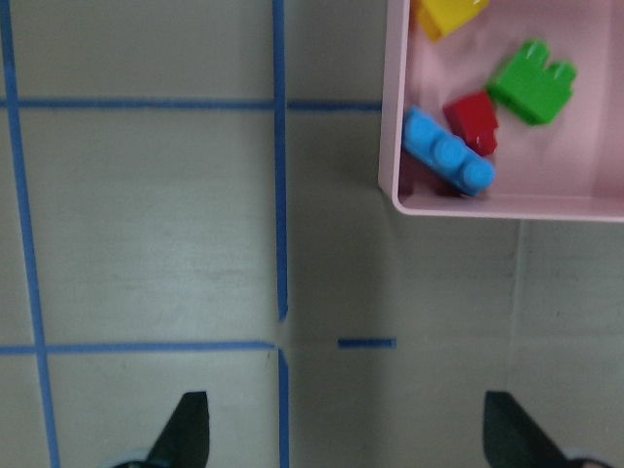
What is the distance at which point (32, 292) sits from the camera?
1.455ft

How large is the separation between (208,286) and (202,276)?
1.2cm

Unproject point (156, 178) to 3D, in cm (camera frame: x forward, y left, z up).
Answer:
(43.1, 14.8, 5.3)

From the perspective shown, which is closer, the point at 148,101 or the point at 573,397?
the point at 148,101

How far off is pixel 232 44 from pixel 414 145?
7.43 inches

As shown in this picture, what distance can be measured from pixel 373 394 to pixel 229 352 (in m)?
0.158

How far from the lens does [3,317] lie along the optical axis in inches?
17.58

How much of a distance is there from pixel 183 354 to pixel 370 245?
0.220 m

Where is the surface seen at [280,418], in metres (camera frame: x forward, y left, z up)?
(0.479, 0.033, -0.196)

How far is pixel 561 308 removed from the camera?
18.71 inches

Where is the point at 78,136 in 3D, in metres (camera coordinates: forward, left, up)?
(0.421, 0.217, 0.091)

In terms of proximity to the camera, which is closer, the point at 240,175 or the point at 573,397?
the point at 240,175

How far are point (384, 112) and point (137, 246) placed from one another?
26.7 centimetres

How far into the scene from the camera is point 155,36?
0.408 metres

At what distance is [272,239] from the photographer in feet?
1.464

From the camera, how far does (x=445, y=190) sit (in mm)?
441

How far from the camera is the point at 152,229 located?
0.439m

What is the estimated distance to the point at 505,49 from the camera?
16.58 inches

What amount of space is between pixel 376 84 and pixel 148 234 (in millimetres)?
261

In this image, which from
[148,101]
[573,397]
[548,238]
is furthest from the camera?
[573,397]

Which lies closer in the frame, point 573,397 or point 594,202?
point 594,202

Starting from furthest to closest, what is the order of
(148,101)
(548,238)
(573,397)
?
1. (573,397)
2. (548,238)
3. (148,101)

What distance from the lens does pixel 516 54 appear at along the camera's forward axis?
16.02 inches
